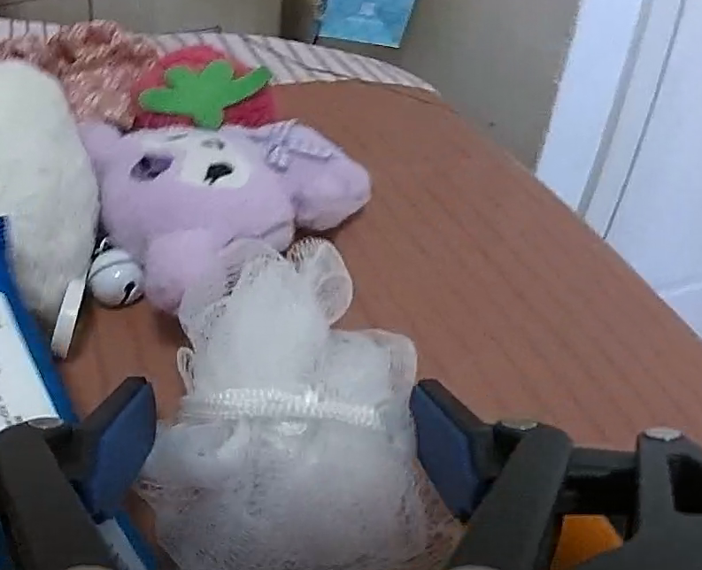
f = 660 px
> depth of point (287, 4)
1101 millimetres.
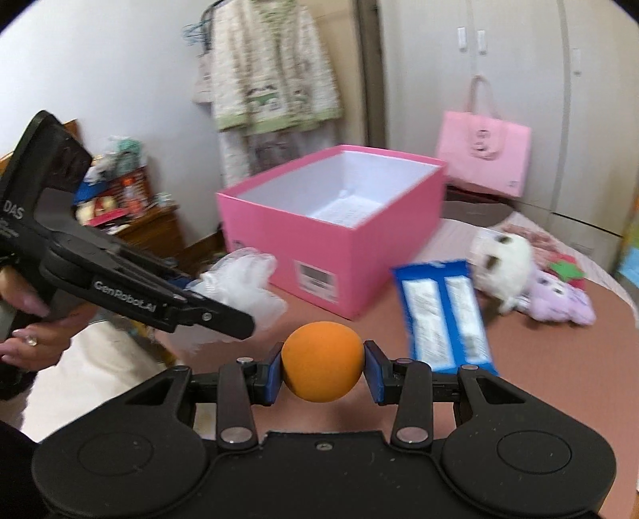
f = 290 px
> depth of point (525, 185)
871 millimetres.
